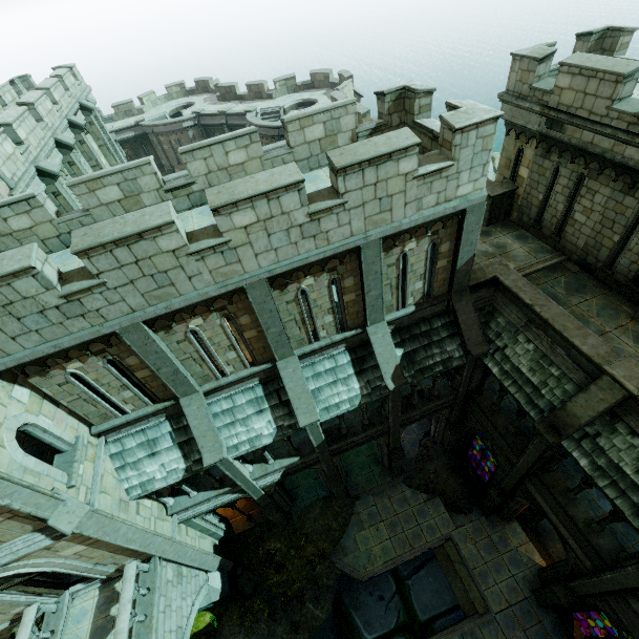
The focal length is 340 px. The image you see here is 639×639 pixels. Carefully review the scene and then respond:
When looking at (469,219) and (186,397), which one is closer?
(469,219)

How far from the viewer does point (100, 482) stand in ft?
33.4

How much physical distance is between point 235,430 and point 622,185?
1448cm

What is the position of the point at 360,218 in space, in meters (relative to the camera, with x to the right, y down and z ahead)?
(1.02, -2.50, 8.29)

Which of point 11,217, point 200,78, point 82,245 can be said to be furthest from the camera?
point 200,78

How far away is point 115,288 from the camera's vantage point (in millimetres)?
7428

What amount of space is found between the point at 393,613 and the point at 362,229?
16768 millimetres

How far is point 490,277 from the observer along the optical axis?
12.0m

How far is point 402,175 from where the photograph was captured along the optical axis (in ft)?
25.8

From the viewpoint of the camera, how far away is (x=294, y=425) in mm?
11780

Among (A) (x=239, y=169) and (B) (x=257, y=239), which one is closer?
(B) (x=257, y=239)

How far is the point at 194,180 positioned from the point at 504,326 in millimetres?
11271

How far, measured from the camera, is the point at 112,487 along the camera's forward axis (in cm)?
1066

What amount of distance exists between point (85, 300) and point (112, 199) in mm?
3541

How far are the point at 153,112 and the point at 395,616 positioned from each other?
48062 mm

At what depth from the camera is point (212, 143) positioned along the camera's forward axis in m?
9.18

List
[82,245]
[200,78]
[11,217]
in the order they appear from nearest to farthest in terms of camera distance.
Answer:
[82,245] → [11,217] → [200,78]

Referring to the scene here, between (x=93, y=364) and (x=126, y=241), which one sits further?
(x=93, y=364)

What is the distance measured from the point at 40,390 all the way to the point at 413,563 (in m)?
16.9

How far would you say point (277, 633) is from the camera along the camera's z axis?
592 inches

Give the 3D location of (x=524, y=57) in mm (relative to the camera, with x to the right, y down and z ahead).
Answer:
(6995, -8965, 11293)

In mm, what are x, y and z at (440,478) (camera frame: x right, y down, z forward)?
(6401, 8437, 17760)

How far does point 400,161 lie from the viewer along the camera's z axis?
7.57m
